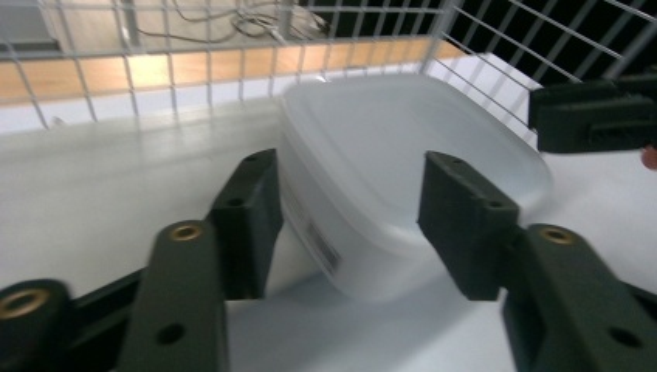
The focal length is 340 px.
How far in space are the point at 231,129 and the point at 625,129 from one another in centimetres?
22.4

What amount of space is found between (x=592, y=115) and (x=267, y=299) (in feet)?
0.581

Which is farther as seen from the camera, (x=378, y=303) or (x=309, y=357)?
(x=378, y=303)

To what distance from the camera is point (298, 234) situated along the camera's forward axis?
184 millimetres

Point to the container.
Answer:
(403, 177)

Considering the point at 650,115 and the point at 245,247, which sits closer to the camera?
the point at 245,247

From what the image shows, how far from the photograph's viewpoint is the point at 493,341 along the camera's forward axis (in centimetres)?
18.6

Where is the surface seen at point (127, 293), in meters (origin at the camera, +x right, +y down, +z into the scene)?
(-0.042, 0.023, 0.071)

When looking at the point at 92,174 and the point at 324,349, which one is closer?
the point at 324,349

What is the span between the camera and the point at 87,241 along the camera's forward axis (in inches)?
6.23

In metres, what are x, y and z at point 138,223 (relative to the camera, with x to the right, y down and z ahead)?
(-0.097, 0.020, 0.172)

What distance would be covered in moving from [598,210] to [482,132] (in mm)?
190

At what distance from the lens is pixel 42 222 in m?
0.160

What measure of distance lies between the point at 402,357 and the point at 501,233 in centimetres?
12.7

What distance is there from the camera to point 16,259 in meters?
0.145

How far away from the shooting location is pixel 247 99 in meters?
0.278

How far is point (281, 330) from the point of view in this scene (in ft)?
0.539

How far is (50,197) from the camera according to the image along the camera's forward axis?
0.560 ft
